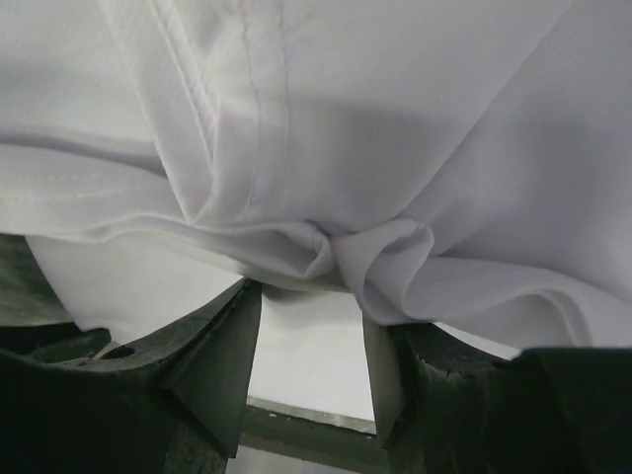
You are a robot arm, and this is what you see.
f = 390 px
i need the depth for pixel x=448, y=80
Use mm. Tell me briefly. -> From where the picture was taken, pixel x=448, y=80 is about 87mm away.
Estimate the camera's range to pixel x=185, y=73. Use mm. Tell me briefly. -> The camera sees pixel x=185, y=73 at a depth of 96mm.
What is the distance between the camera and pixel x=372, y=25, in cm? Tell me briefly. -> Looking through the camera, pixel x=372, y=25 is about 8.2cm away.
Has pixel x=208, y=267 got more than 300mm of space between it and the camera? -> No
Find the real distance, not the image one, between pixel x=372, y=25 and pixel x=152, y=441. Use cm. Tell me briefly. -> The vector from pixel x=372, y=25 to pixel x=152, y=441 has a length of 8.9cm.
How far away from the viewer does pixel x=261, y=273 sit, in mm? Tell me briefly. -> The range from the camera to pixel x=261, y=273 is 132mm.
